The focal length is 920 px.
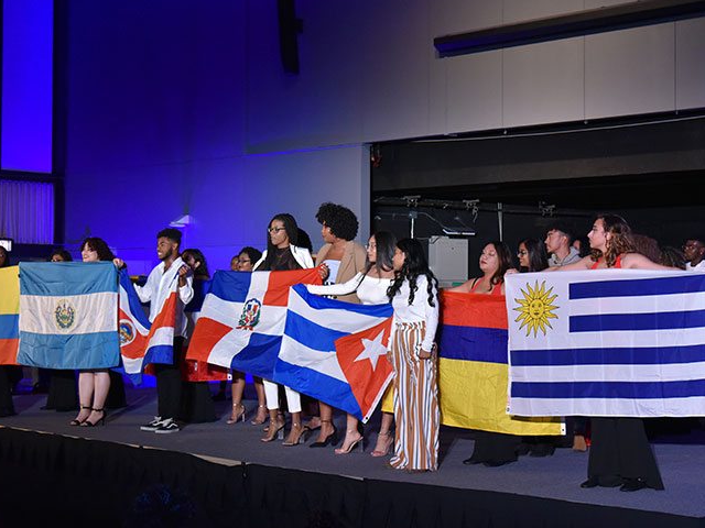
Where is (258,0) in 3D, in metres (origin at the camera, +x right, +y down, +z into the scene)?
(-1.29, -3.60, 12.60)

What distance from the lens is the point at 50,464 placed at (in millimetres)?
6873

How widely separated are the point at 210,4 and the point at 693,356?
9.82 m

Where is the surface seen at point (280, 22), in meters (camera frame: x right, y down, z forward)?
(-0.94, -3.14, 11.99)

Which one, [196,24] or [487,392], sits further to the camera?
[196,24]

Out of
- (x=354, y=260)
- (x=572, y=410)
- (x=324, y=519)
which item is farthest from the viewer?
(x=354, y=260)

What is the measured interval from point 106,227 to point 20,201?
5.49ft

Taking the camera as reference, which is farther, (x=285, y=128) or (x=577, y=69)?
(x=285, y=128)

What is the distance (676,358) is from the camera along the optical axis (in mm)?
5351

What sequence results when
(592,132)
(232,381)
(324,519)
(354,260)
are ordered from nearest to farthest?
(324,519) < (354,260) < (232,381) < (592,132)

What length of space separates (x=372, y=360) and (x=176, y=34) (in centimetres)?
864

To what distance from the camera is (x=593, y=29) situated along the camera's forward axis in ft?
32.3

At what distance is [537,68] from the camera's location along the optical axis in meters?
10.3

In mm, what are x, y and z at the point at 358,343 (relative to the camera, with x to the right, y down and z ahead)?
(44, 578, 6647)

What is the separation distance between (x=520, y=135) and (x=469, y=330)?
500cm

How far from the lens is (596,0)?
384 inches

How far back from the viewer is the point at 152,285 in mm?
7908

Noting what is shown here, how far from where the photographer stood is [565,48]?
10.1m

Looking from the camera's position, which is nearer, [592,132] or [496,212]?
[592,132]

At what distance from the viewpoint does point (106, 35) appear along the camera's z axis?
48.8ft

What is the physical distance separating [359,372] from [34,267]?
359 centimetres

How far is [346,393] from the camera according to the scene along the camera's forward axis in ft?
21.8

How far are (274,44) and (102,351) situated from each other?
19.3ft
